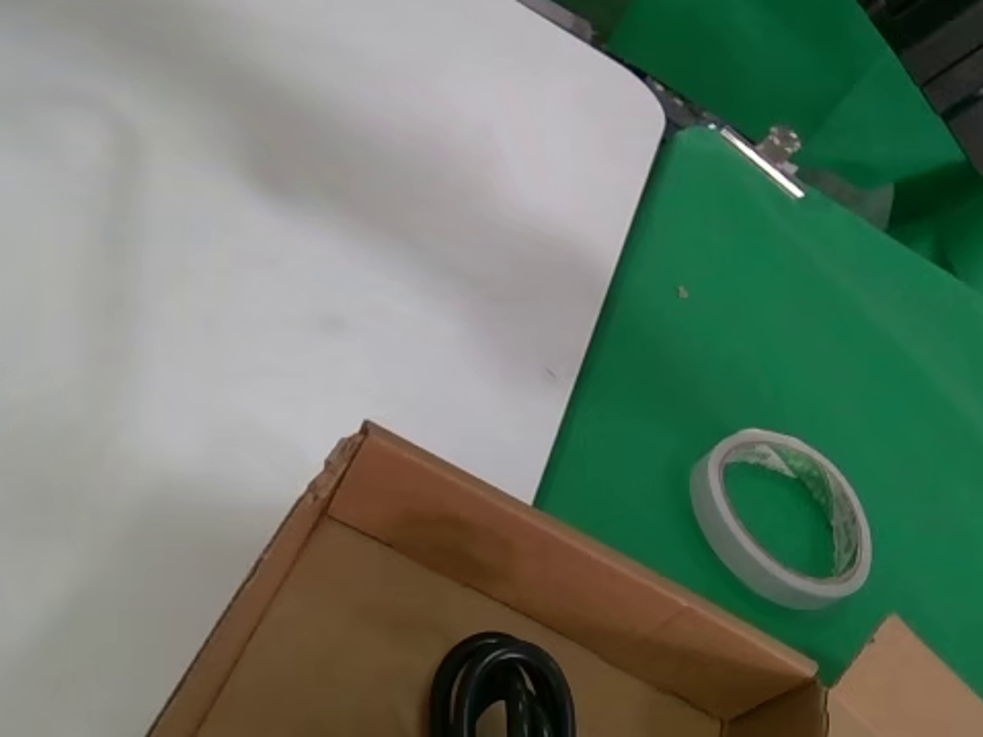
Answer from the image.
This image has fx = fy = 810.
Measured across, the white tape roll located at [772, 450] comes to 90 mm.
